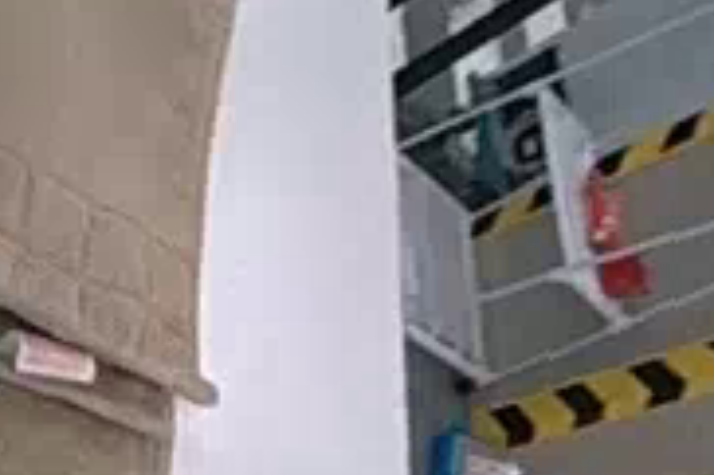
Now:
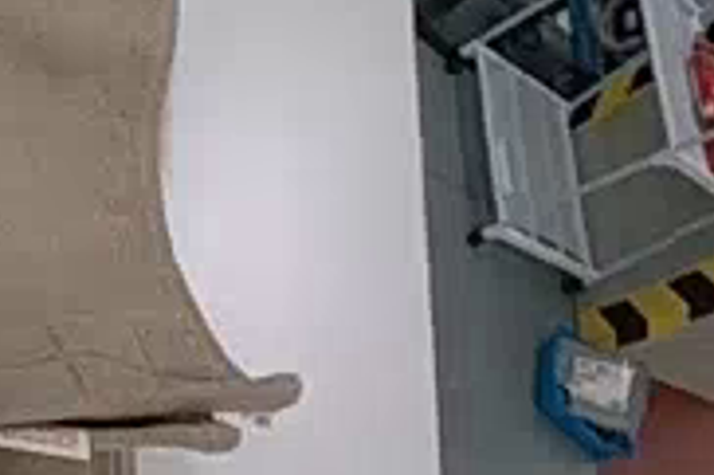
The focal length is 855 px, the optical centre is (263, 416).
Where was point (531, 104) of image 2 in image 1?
[439, 212]
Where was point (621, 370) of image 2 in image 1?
[509, 471]
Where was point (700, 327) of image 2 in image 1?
[581, 435]
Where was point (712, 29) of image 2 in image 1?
[602, 163]
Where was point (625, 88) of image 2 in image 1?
[525, 207]
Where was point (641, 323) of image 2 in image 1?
[527, 428]
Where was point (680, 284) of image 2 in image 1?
[567, 393]
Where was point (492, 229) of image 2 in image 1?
hidden
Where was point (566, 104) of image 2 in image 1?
[469, 215]
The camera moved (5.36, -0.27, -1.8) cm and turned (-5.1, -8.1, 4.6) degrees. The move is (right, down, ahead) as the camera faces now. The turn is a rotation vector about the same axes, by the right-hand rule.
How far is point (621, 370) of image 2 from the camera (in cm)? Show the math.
Match in image 1: (509, 471)
Lens distortion: small
Corrected for the turn = (509, 471) rotated by (5.1, 8.1, -4.6) degrees = (647, 370)
Disparity in x = 647 - 621 = 26 px
Pixels from centre = 647 - 263 = 384 px
Depth = (focal length * move right - pixels from centre * move ahead) / disparity = (855 * 5.36 - 384 * (-1.8)) / 26 = (4582.8 - (-691.2)) / 26 = 5274 / 26 = 202.8 cm
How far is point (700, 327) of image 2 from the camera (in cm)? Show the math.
Match in image 1: (581, 435)
Lens distortion: small
Corrected for the turn = (581, 435) rotated by (5.1, 8.1, -4.6) degrees = (726, 325)
Disparity in x = 726 - 700 = 26 px
Pixels from centre = 726 - 263 = 463 px
Depth = (focal length * move right - pixels from centre * move ahead) / disparity = (855 * 5.36 - 463 * (-1.8)) / 26 = (4582.8 - (-833.4)) / 26 = 5416.2 / 26 = 208.3 cm
